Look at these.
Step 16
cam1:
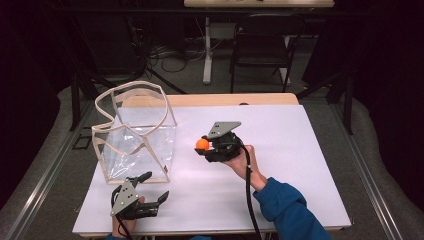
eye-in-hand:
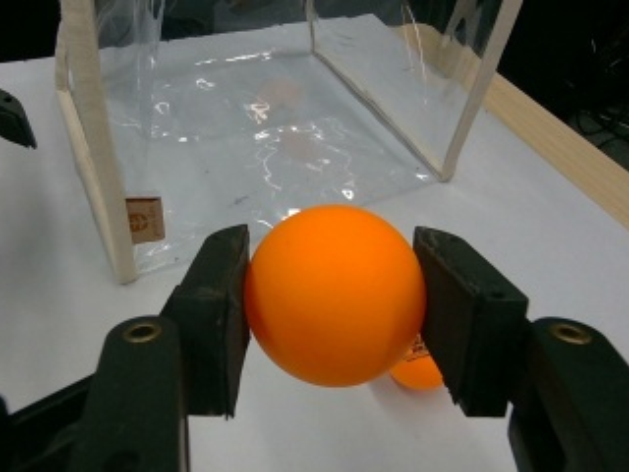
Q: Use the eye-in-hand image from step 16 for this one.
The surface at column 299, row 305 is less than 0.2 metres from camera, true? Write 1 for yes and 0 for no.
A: 1
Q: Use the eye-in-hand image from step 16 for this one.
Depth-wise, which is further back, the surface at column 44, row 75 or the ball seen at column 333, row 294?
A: The surface at column 44, row 75.
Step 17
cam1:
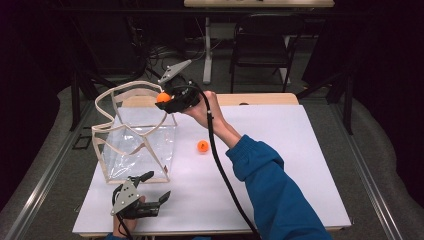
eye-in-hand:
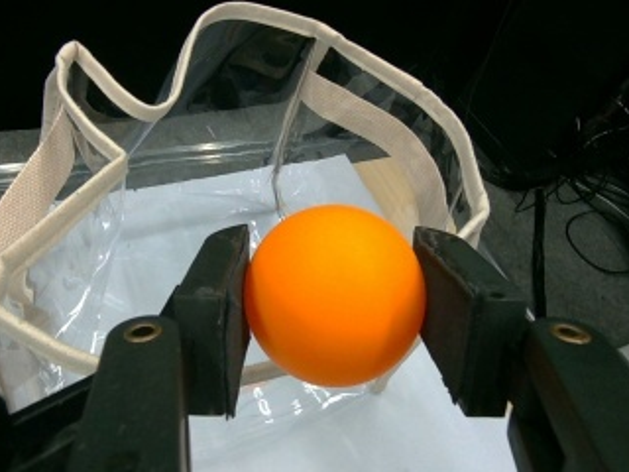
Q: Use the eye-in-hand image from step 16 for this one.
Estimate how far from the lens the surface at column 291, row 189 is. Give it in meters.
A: Roughly 0.310 metres.
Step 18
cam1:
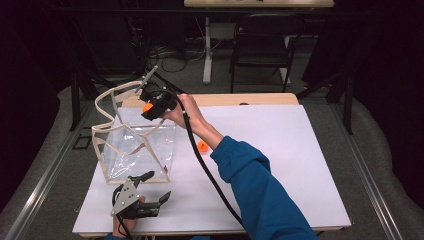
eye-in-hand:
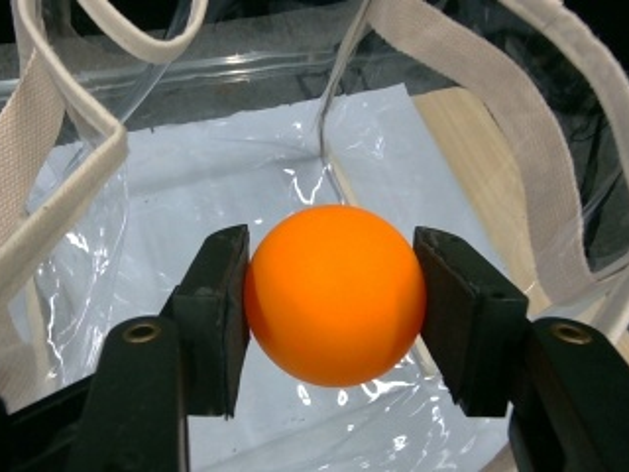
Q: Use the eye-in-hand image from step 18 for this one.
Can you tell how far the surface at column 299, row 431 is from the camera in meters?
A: Roughly 0.279 metres.
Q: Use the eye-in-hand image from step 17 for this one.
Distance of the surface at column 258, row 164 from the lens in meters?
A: Roughly 0.473 metres.
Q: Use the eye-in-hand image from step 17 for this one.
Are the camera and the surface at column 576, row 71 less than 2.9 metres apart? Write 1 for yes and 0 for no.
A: 1
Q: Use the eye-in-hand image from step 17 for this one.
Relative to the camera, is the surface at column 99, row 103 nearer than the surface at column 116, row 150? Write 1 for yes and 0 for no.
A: 0
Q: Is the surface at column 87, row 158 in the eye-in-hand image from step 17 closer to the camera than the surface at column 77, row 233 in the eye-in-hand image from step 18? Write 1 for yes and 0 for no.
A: 1
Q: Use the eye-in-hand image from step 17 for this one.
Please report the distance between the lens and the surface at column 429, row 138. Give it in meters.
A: Roughly 0.280 metres.
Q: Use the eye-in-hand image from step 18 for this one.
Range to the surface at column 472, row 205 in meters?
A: Roughly 0.386 metres.
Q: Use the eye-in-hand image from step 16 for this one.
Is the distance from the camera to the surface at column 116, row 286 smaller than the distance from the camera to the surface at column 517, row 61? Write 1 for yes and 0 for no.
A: 1
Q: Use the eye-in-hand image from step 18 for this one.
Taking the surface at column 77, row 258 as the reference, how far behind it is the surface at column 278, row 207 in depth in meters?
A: Roughly 0.048 metres.
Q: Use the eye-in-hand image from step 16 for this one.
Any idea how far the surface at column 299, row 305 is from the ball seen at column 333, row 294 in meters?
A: Roughly 0.006 metres.
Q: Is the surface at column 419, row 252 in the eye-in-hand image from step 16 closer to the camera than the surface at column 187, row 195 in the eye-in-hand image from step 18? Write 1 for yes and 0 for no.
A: 1
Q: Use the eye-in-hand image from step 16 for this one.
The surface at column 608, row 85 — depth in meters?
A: Roughly 1.576 metres.
